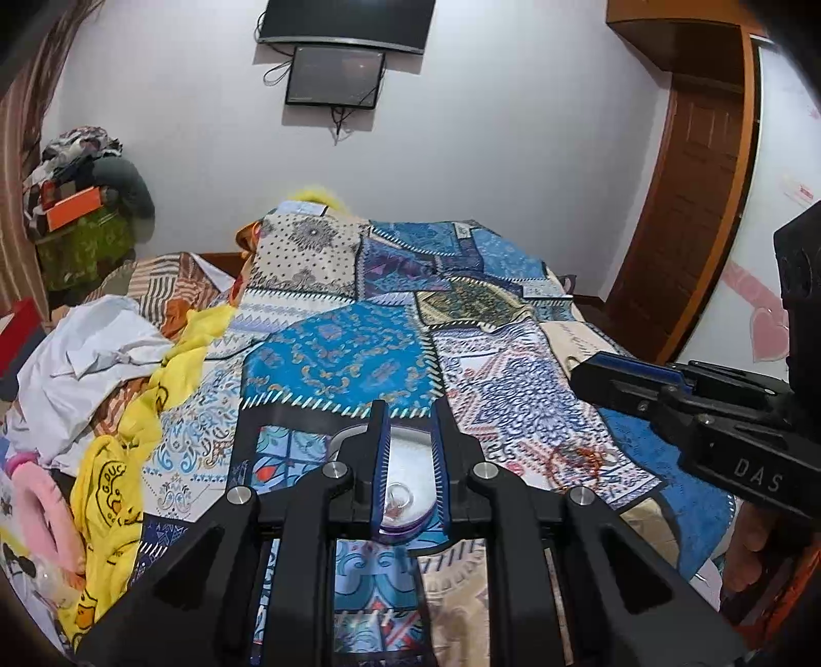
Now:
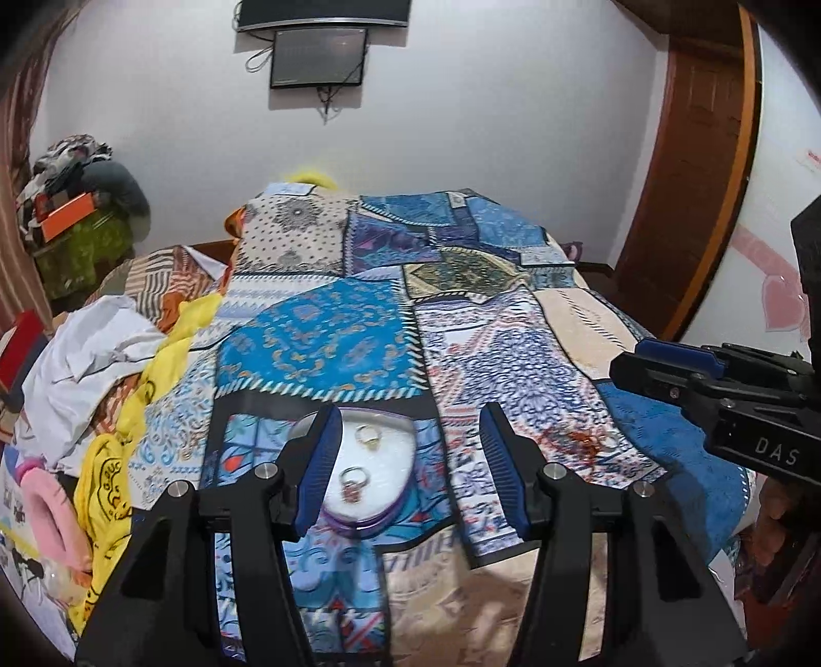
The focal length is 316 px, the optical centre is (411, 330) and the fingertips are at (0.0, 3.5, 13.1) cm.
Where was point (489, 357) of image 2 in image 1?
[503, 382]
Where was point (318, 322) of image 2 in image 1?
[342, 342]
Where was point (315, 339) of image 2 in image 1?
[340, 358]
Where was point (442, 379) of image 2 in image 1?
[460, 401]
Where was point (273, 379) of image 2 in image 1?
[303, 394]
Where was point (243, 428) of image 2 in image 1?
[276, 439]
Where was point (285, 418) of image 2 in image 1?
[316, 432]
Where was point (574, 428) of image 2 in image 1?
[580, 445]
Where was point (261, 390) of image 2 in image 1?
[292, 403]
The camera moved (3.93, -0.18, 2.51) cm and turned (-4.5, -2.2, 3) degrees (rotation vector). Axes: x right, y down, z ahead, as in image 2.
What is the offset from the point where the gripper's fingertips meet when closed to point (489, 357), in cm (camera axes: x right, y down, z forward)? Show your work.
Match in image 1: (503, 382)
Lens distortion: too large to triangulate
Estimated depth: about 31.2 cm
Right of the camera = (x - centre x) * depth / focal length = (489 - 411) * 31.2 / 316 = 7.7 cm
Down from the camera = (y - centre y) * depth / focal length = (357 - 330) * 31.2 / 316 = 2.7 cm
Offset = (right, down, depth) - fingertips = (7.7, 2.7, 31.2) - (0.0, 3.5, 13.1) = (7.7, -0.8, 18.1) cm
Would closing now pinch that exact spot? no
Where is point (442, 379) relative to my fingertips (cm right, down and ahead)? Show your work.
Match in image 1: (460, 401)
Lens distortion: small
With the camera's turn undone = (460, 401) rotated by (4.5, 2.2, -3) degrees = (475, 373)
Parallax in x = 475 - 442 = 33 px
Pixels from centre = 475 - 411 = 64 px
Depth = (focal length * move right - pixels from centre * move ahead) / parallax = (316 * 3.93 - 64 * 2.51) / 33 = (1241.88 - 160.64) / 33 = 1081.24 / 33 = 32.8 cm
Right of the camera = (x - centre x) * depth / focal length = (442 - 411) * 32.8 / 316 = 3.2 cm
Down from the camera = (y - centre y) * depth / focal length = (379 - 330) * 32.8 / 316 = 5.1 cm
Offset = (right, down, depth) - fingertips = (3.2, 5.1, 32.8) - (0.0, 3.5, 13.1) = (3.2, 1.6, 19.7) cm
Would closing now pinch that exact spot? no
